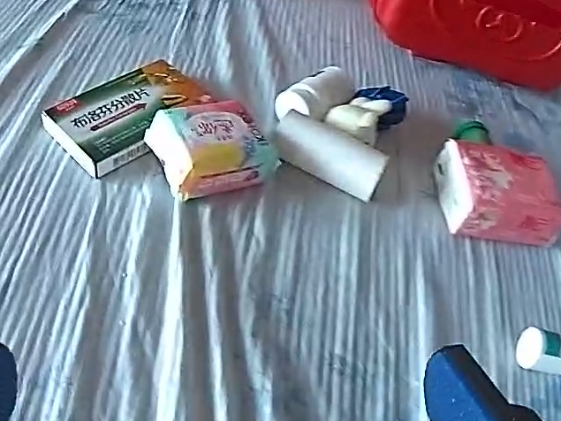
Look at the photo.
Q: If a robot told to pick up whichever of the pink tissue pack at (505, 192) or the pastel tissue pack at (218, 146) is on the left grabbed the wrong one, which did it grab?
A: the pink tissue pack
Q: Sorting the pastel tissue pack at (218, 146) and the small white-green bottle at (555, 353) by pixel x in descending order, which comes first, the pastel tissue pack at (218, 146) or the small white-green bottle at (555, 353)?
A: the small white-green bottle
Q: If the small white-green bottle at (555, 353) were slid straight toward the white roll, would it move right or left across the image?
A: left
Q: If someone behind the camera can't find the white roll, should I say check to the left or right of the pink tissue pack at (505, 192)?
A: left
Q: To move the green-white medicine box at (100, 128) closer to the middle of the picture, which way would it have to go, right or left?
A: right
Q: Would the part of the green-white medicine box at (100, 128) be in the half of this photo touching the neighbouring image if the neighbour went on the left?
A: yes
